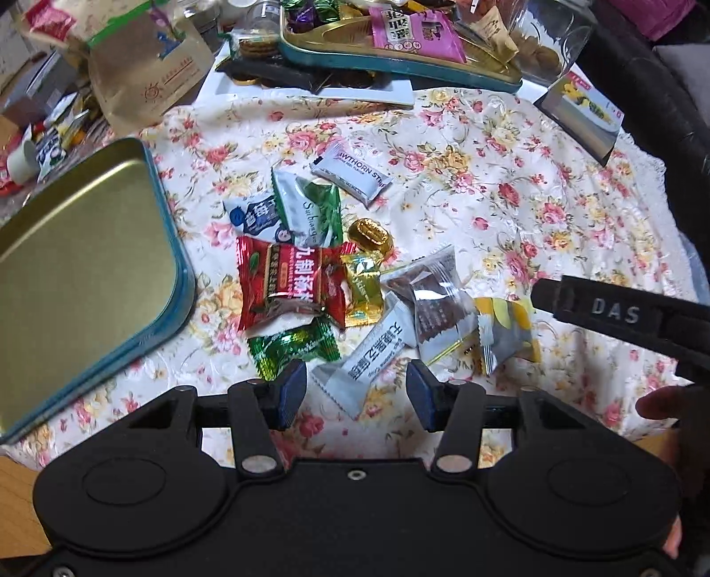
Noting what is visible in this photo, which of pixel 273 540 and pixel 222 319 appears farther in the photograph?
pixel 222 319

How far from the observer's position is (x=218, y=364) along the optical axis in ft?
0.686

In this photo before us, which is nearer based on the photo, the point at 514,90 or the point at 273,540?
the point at 273,540

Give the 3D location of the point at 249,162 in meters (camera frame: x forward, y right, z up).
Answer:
(0.266, -0.096, 0.111)

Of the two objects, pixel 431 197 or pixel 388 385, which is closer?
pixel 388 385

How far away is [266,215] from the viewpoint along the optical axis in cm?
22.2

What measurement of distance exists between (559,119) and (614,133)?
79 millimetres

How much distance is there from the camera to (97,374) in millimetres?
175

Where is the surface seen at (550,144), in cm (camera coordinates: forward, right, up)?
(30.4, 21.9, 16.4)

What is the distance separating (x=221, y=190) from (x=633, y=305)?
291 millimetres

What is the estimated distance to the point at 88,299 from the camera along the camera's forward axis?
21.0cm

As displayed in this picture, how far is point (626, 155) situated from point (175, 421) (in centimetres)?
56.0

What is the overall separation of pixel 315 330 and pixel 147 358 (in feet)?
0.425

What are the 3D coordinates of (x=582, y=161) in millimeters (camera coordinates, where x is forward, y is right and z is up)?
(314, 273, 155)

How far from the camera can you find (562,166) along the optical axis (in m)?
0.308

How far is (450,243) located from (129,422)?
0.781ft

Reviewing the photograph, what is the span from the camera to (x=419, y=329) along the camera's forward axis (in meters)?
0.211

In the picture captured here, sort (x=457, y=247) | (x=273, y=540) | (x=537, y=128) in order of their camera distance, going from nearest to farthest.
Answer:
1. (x=273, y=540)
2. (x=457, y=247)
3. (x=537, y=128)

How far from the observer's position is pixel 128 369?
0.657ft

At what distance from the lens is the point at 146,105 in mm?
250

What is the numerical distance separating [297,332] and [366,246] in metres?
0.081

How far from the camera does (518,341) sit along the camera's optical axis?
0.212m

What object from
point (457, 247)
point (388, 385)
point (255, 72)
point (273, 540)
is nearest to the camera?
point (273, 540)
